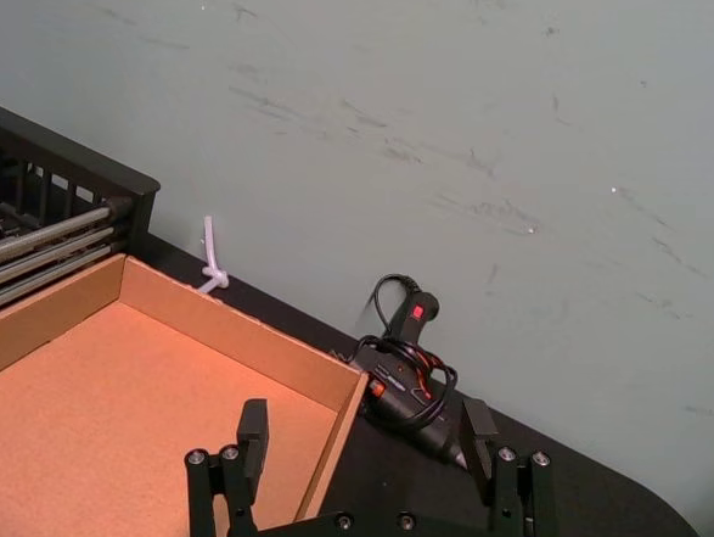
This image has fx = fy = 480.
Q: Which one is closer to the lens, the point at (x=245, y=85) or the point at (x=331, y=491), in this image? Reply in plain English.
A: The point at (x=331, y=491) is the nearer one.
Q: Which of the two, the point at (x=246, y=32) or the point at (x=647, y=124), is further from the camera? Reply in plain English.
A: Farther: the point at (x=246, y=32)
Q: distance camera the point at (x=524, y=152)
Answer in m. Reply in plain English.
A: 0.354 m from the camera.
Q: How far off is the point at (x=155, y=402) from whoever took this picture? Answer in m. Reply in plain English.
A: The point at (x=155, y=402) sits about 0.292 m away.
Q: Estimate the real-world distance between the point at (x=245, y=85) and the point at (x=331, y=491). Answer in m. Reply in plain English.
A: I get 0.317 m.
